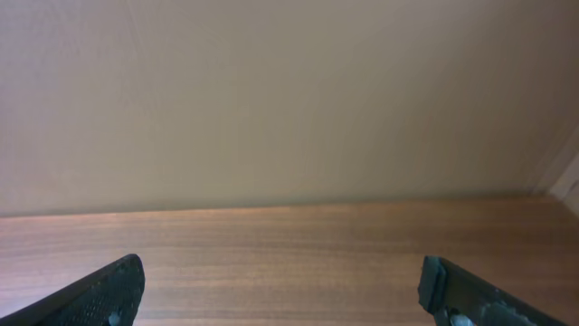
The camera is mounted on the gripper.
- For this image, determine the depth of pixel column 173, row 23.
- 413 millimetres
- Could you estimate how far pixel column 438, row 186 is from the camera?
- 614 millimetres
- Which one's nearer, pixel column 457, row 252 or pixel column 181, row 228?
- pixel column 457, row 252
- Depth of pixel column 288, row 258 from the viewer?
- 523 millimetres
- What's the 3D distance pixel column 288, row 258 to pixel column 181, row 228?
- 228 millimetres
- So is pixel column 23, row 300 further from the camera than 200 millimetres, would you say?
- yes
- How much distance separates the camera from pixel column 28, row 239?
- 591 millimetres
